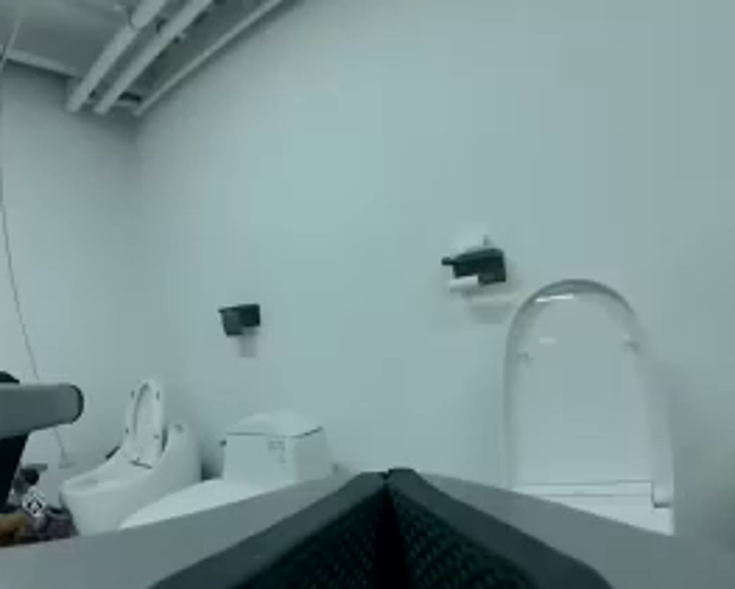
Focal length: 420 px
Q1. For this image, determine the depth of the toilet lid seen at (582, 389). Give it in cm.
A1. Approximately 92.7 cm.

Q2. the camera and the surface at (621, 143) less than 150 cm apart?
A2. yes

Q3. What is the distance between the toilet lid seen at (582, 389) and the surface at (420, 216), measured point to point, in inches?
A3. About 30.4 in.

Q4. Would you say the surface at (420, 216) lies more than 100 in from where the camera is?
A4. no

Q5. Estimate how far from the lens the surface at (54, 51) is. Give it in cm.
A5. About 205.7 cm.

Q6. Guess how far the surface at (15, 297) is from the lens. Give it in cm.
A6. Depth: 199.2 cm.

